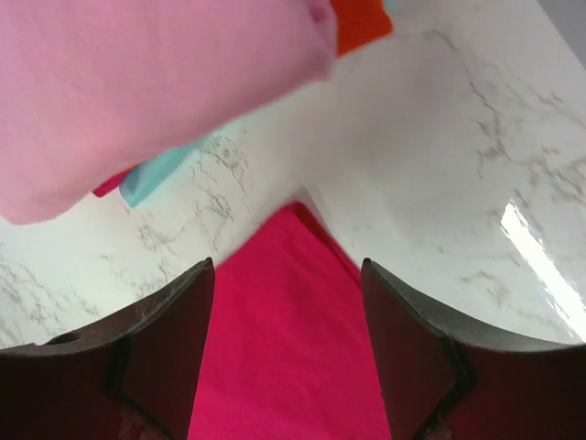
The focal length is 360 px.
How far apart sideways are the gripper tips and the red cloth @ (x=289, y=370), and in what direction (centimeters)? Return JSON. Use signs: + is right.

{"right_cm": 0.1}

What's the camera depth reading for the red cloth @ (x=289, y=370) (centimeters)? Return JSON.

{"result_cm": 21.6}

